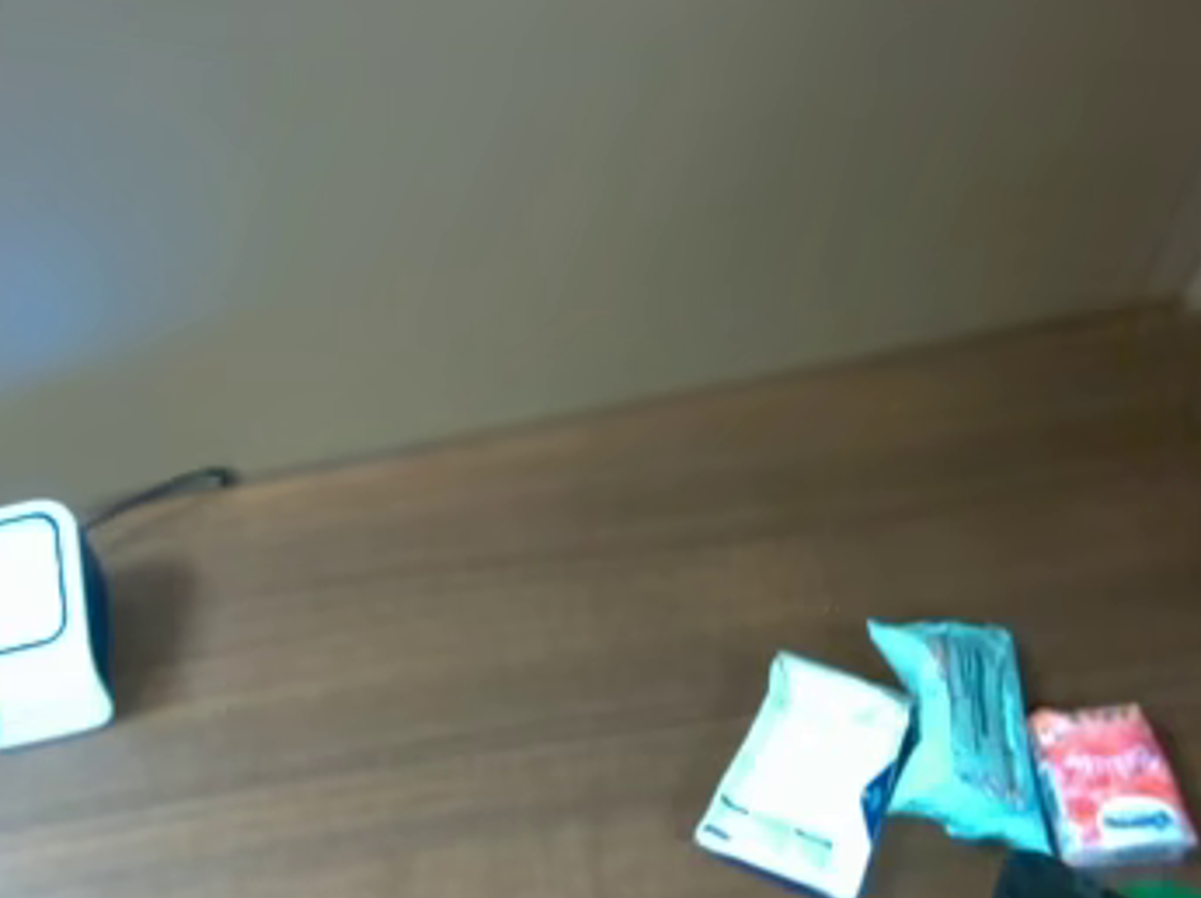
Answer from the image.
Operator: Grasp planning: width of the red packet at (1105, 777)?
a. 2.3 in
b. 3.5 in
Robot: a
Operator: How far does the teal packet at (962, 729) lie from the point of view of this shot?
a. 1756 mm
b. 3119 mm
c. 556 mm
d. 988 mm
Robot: c
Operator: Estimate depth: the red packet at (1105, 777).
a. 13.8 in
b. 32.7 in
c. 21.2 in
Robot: c
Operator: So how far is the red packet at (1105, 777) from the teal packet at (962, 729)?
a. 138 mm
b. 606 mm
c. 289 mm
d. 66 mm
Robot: d
